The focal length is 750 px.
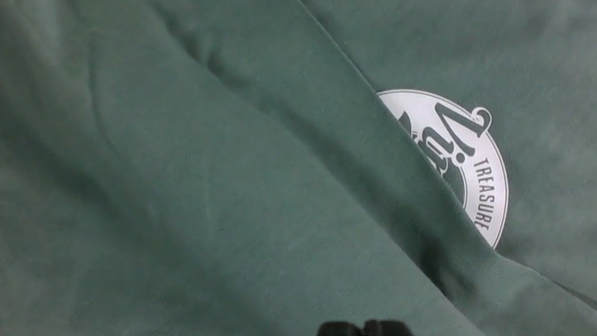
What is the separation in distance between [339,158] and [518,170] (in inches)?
2.79

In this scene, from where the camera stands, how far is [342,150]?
29.2 cm

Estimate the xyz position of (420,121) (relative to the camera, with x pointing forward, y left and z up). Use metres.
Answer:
(0.296, -0.048, 0.019)

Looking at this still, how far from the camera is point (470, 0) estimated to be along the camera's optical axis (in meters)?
0.300

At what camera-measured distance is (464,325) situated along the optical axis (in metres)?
0.255

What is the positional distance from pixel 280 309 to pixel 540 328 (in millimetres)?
103

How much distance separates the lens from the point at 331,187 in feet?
0.886

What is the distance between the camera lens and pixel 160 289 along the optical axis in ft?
0.912

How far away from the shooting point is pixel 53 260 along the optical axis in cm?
28.3

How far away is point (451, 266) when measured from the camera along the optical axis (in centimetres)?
28.0

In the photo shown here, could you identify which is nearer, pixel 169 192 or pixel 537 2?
pixel 169 192

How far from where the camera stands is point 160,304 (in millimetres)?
277

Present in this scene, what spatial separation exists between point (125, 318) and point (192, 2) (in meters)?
0.124

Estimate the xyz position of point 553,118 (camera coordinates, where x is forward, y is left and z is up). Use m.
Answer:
(0.293, -0.101, 0.020)

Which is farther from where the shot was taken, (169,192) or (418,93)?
(418,93)

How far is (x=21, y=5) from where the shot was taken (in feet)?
0.898

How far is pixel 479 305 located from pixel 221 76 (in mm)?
133

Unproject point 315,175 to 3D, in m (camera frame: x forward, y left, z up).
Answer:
(0.270, -0.006, -0.003)

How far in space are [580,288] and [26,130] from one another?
0.221 m

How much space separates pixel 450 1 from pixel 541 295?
122 millimetres
